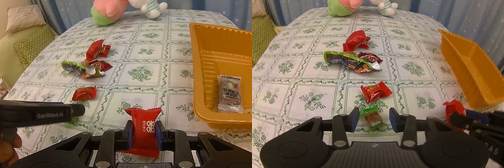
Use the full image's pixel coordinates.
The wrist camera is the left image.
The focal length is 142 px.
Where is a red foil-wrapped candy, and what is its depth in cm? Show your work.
Position in the image: (144, 130)
Opposite edges: (138, 155), (145, 109)
Size in pixels = √((145 − 138)² + (155 − 109)²) = 47 px
Actual size ≈ 4.5 cm
Depth = focal length × actual size ÷ size in pixels = 142 × 4.5 ÷ 47 = 13.6 cm
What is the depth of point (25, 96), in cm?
28.4
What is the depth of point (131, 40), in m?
0.39
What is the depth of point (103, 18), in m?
0.48
